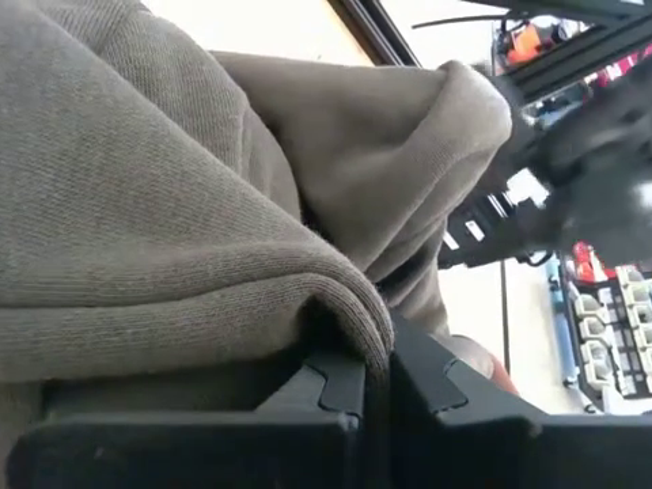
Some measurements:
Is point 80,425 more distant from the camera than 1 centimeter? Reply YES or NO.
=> YES
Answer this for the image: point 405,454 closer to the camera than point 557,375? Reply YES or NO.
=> YES
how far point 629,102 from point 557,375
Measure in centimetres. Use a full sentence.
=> Point 557,375 lies at a distance from point 629,102 of about 300.3 centimeters.
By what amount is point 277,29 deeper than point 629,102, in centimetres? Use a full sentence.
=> The offset in depth of point 277,29 relative to point 629,102 is 10.7 centimeters.
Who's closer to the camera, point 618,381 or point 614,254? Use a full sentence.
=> Comparing point 618,381 and point 614,254, the smaller distance from the camera belongs to point 614,254.
